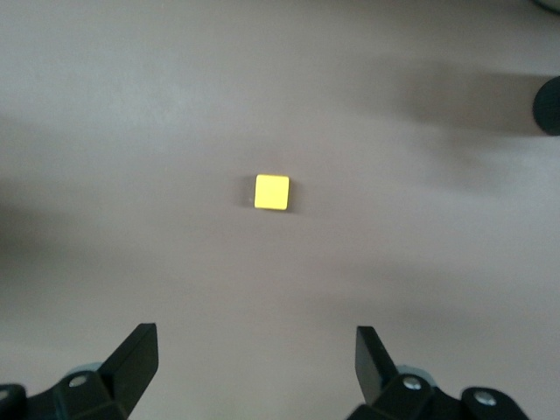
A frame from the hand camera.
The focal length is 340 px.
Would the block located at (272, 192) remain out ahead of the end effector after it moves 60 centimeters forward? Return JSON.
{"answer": false}
